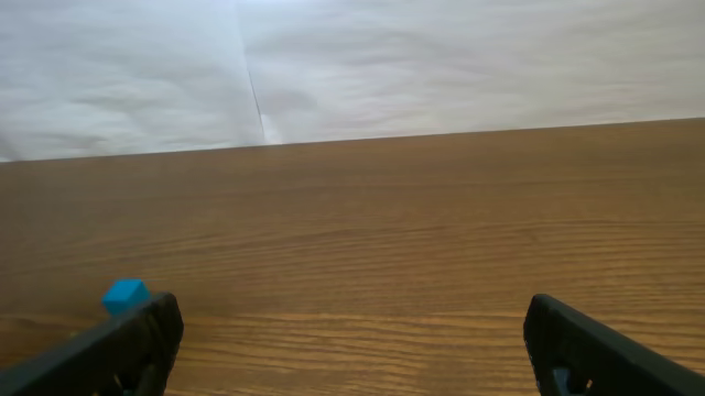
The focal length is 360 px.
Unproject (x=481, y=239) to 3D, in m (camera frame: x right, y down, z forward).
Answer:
(0.140, 0.040, 0.384)

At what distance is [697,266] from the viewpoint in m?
0.319

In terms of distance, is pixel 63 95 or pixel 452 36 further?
pixel 63 95

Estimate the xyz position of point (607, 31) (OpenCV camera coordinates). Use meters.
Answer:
(0.371, -0.247, 0.516)

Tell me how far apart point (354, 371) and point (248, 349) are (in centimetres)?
9.1

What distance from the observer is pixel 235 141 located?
0.671 metres

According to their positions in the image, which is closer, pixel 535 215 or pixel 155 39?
pixel 535 215

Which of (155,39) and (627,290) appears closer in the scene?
(627,290)

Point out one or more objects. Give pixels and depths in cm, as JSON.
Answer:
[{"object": "small blue cube", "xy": [125, 296], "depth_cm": 33.0}, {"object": "pale wall", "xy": [442, 66], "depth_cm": 56.3}]

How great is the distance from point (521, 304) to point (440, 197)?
18.3 centimetres

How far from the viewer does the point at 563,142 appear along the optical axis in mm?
553

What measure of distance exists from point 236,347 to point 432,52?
486 mm

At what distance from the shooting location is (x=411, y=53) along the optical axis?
55.7 centimetres

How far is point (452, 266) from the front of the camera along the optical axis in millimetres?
354

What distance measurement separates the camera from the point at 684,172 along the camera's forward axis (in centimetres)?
44.8

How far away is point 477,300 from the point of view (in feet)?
1.031

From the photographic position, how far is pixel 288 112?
629 millimetres

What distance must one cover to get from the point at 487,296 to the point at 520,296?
1.09 inches
